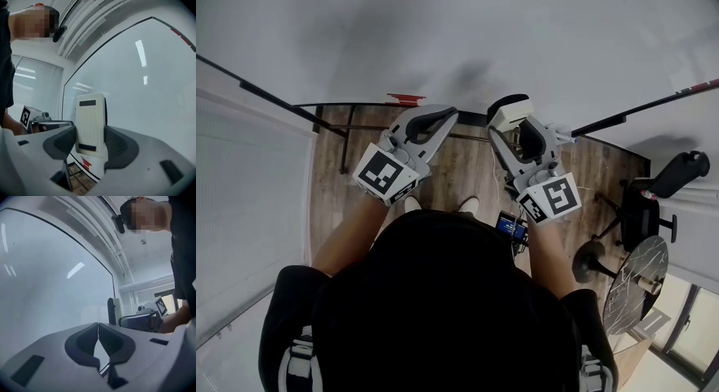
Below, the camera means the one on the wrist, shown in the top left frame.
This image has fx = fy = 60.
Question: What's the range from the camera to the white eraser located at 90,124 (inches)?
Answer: 3.7 inches.

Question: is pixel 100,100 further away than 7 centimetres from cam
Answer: Yes.

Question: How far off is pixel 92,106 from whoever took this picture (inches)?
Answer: 4.0 inches.

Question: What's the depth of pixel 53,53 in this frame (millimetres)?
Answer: 1012 millimetres.

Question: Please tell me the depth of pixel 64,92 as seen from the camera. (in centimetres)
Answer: 76.1 centimetres.

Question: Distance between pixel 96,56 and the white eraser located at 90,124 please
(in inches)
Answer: 17.7 inches.

